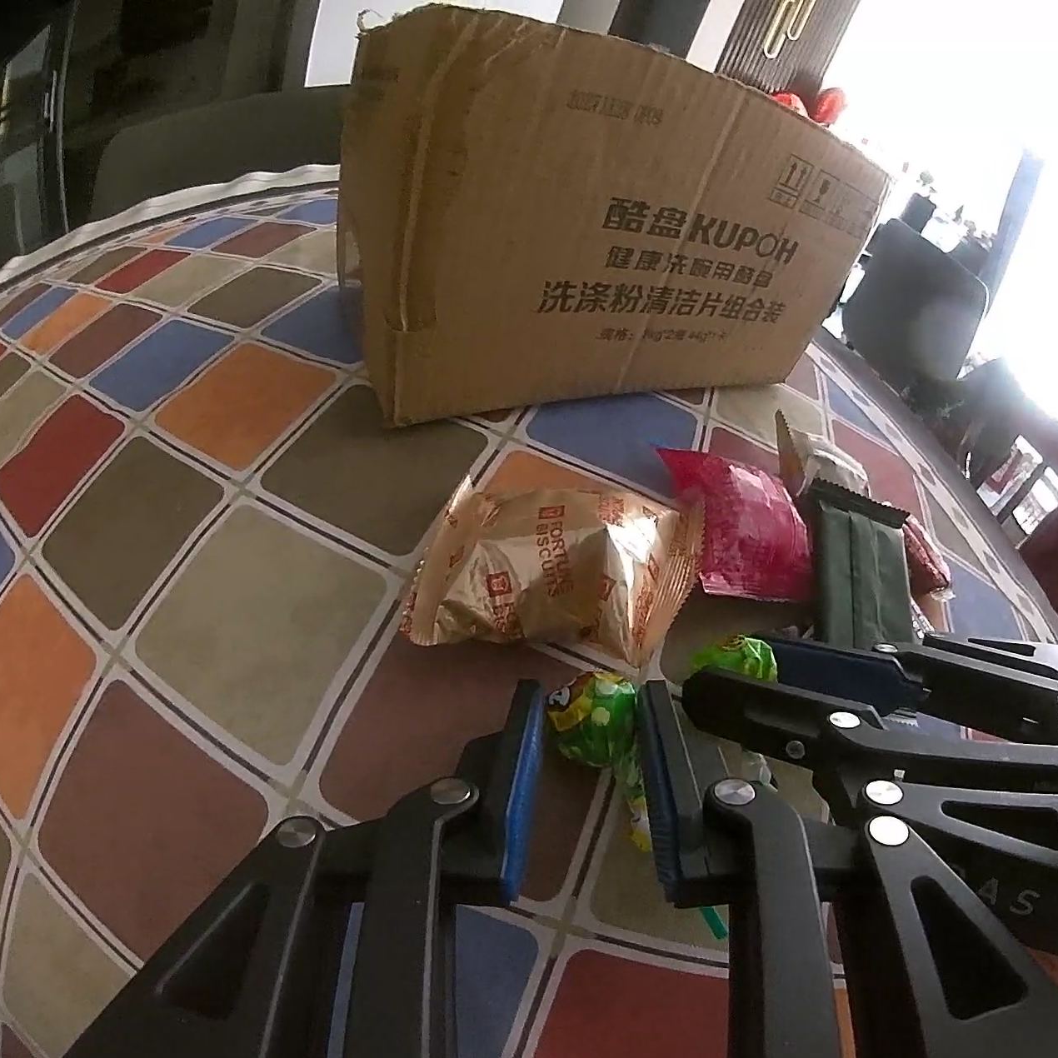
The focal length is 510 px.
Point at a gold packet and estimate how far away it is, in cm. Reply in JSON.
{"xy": [566, 566], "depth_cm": 12.7}
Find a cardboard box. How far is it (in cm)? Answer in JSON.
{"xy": [566, 212], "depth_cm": 13.2}
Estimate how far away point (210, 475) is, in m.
0.149
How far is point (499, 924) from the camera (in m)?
0.103
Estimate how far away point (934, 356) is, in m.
1.006
